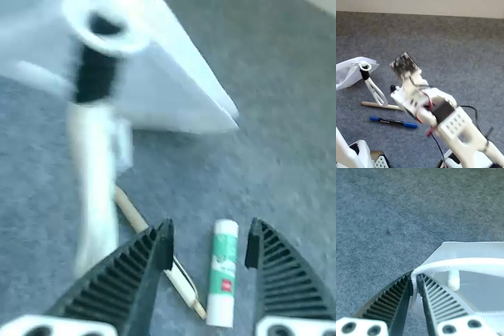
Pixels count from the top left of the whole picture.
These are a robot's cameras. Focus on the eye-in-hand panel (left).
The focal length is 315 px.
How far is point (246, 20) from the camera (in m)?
0.429
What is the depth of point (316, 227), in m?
0.277
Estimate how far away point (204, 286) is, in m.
0.254
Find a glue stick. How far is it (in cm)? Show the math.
Position in the image: (223, 272)
Edges: (209, 272), (235, 274)
Span in the image = √((235 − 209)² + (274 − 272)²) = 26 px
Real span ≈ 2.0 cm
Distance from the camera = focal length × real span ÷ span in the image = 315 × 2.0 ÷ 26 = 24.2 cm
